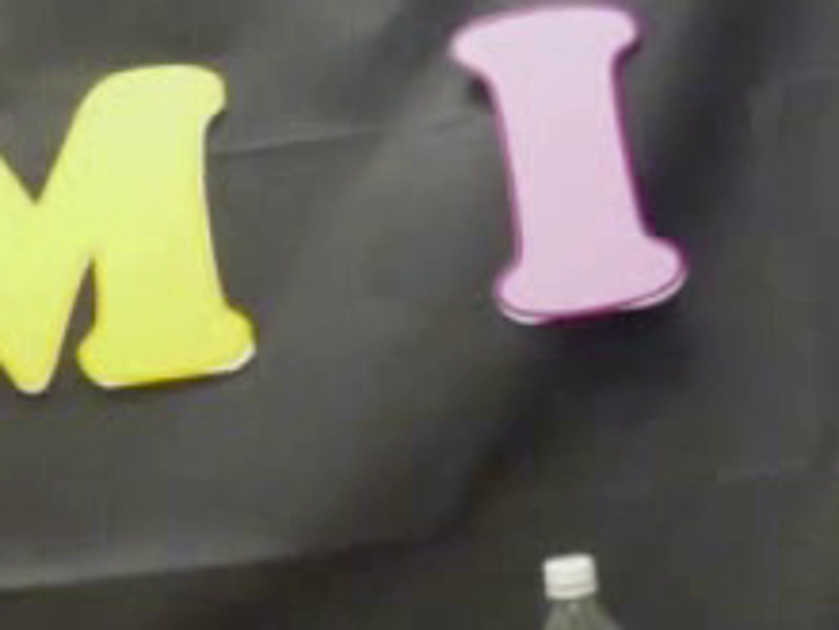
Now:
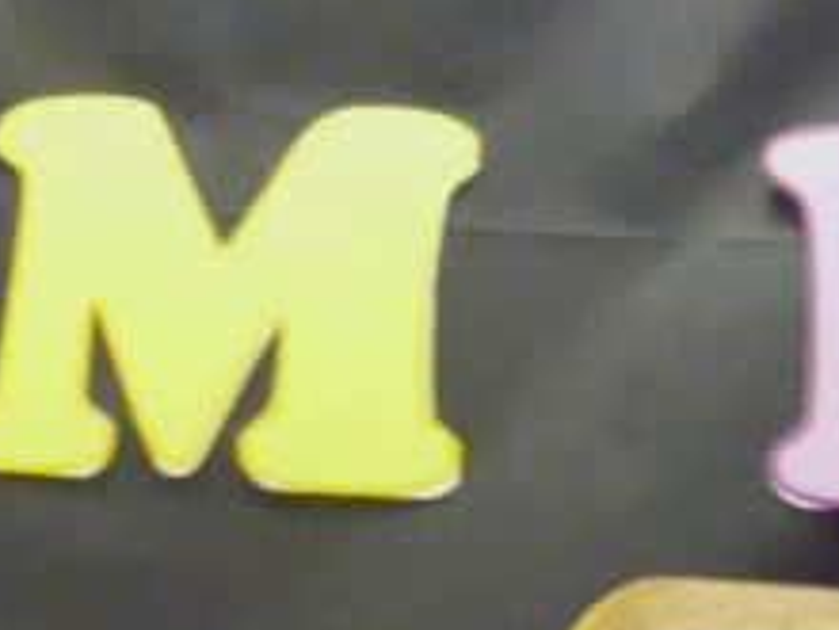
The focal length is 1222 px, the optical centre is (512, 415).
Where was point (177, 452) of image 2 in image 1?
[32, 372]
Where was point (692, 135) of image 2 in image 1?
[395, 44]
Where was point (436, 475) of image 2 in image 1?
[237, 350]
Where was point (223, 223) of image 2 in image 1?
[32, 186]
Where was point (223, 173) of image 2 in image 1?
[24, 146]
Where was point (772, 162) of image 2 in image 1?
[459, 53]
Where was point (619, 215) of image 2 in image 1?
[345, 119]
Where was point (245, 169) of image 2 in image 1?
[42, 140]
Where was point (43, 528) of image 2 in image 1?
out of view
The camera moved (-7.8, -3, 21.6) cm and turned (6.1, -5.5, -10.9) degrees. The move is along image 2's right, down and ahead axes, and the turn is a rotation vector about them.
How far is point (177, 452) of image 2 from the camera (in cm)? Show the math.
In image 1: (32, 372)
Lens distortion: too large to triangulate
Estimated depth: about 79.6 cm
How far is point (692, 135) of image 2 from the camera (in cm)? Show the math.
In image 1: (395, 44)
Lens distortion: too large to triangulate
Estimated depth: about 83.4 cm
